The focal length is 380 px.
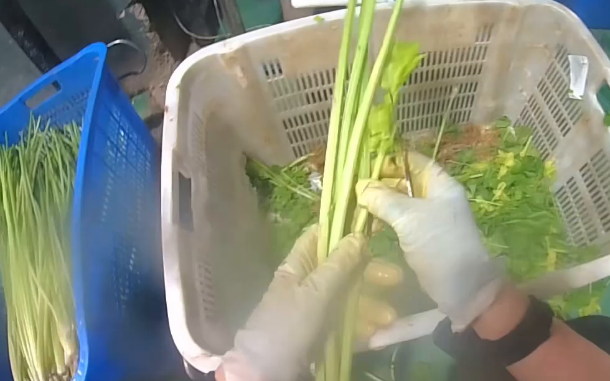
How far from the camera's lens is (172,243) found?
0.441 meters

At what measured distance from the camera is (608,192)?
0.487 m

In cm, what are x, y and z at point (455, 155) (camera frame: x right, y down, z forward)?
(31.5, -8.0, 77.0)

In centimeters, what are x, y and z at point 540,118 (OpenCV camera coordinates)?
(46.8, -16.6, 66.9)

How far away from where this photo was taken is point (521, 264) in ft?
2.062

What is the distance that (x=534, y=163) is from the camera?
0.696 meters

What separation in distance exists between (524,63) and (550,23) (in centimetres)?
12.0

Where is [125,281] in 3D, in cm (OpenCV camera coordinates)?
(-30.8, 13.3, 57.7)

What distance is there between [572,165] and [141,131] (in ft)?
2.876

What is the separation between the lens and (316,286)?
10.15 inches

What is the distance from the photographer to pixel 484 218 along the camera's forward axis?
64.3 centimetres

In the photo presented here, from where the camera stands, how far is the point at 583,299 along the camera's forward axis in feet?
1.980

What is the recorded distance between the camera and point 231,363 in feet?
0.817

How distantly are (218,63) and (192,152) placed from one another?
144 mm

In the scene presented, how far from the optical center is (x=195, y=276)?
0.470m

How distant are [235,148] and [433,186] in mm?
558
